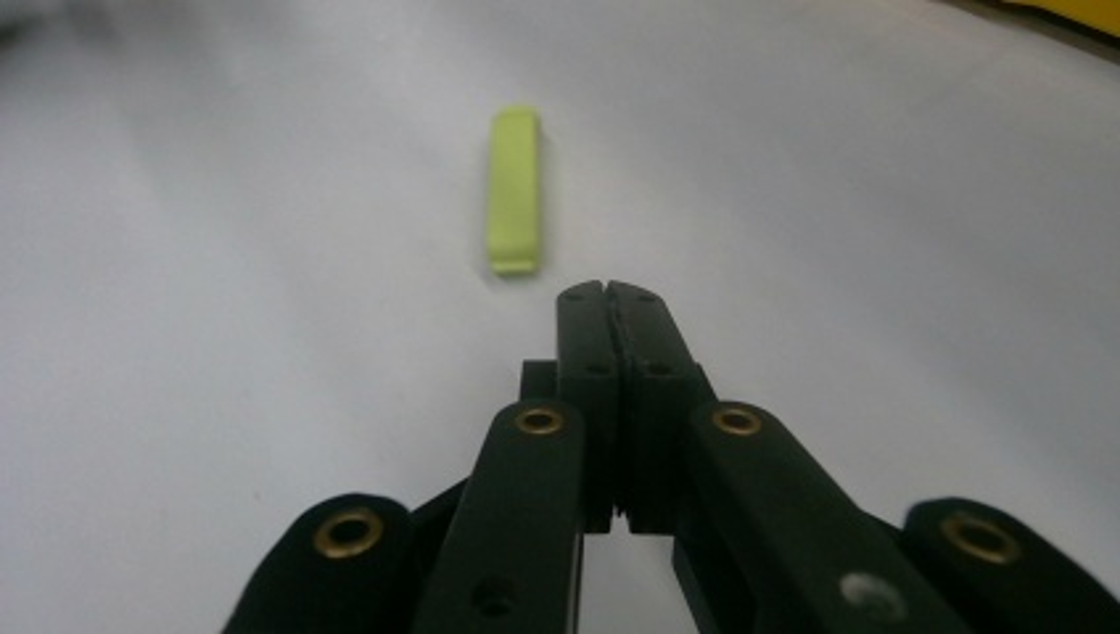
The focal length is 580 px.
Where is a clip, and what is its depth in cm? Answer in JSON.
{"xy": [516, 191], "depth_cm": 15.9}
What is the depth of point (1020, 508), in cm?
11.8
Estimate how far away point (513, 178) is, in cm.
16.1
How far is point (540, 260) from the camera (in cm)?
15.8
